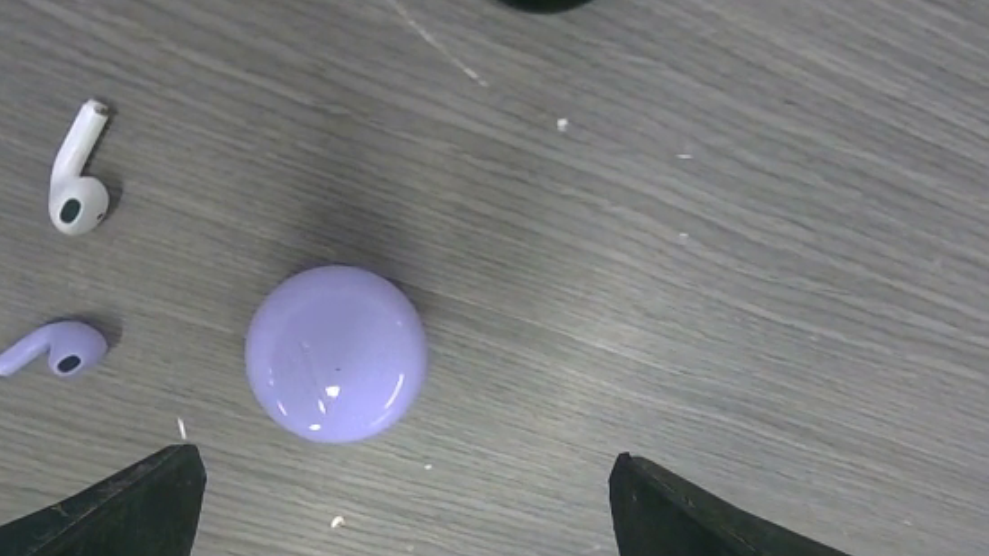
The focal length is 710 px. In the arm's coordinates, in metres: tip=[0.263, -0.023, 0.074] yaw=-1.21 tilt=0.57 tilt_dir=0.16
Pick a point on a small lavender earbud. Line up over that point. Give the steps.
Small lavender earbud: at (72, 346)
Going straight down, the gripper lands at: (385, 398)
Gap right in the image: about -0.081 m
Gap up in the image: about 0.015 m
Image right, in the arm's axes = (cos(yaw), sin(yaw)) = (cos(-1.21), sin(-1.21)) = (0.353, -0.936)
Image up, in the arm's axes = (-sin(yaw), cos(yaw)) = (0.936, 0.353)
Move = gap right * image right + gap up * image up = -0.081 * (0.353, -0.936) + 0.015 * (0.936, 0.353) = (-0.015, 0.081) m
New position = tip + move = (0.263, -0.023) + (-0.015, 0.081) = (0.248, 0.058) m
Distance to move = sqrt((-0.015)^2 + 0.081^2) = 0.082 m
Lined up already (within 0.02 m)? 0.082 >= 0.02, so no
